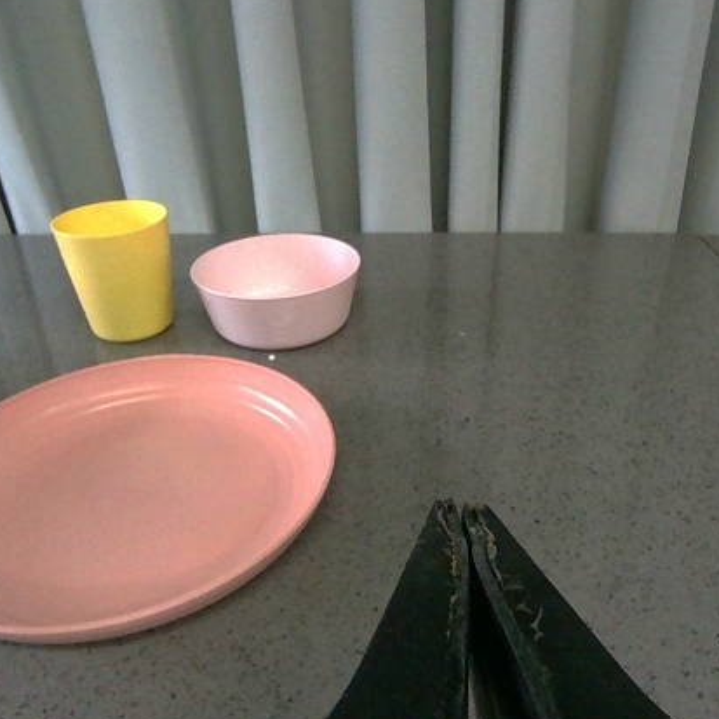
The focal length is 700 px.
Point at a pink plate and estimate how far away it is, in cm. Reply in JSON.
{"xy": [120, 493], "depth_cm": 35.0}
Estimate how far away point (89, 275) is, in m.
0.463
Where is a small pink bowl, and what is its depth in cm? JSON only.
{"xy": [270, 274], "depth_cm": 56.2}
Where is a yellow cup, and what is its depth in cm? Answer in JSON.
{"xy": [112, 244], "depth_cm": 44.8}
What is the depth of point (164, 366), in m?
0.420
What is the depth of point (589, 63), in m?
0.628
